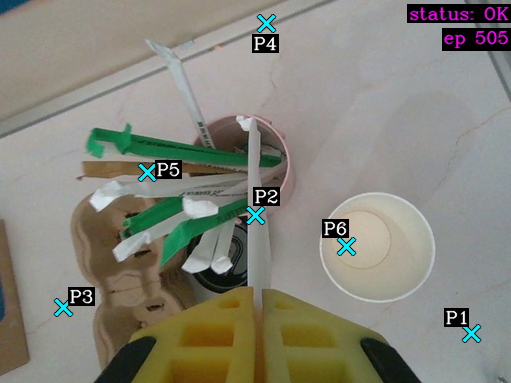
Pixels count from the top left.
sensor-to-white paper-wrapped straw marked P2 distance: 0.11 meters
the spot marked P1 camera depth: 0.33 meters
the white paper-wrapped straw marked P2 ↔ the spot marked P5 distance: 0.15 meters
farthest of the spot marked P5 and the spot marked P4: the spot marked P4
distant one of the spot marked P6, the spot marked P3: the spot marked P3
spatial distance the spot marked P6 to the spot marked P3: 0.38 meters
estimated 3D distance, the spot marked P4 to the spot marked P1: 0.45 meters
